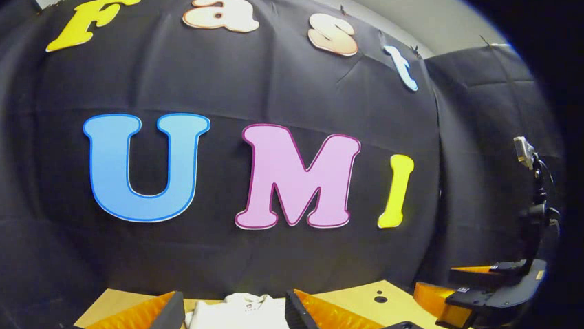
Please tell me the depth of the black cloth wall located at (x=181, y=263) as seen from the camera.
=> 513 mm.
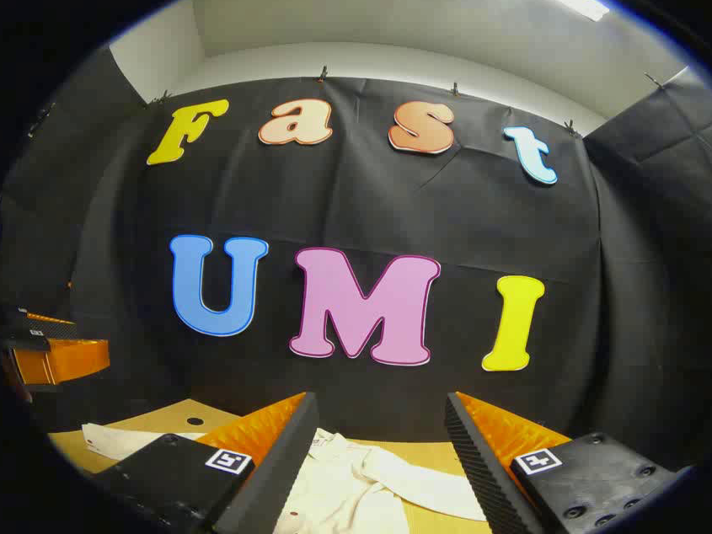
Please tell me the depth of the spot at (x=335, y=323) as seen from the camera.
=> 652 mm.
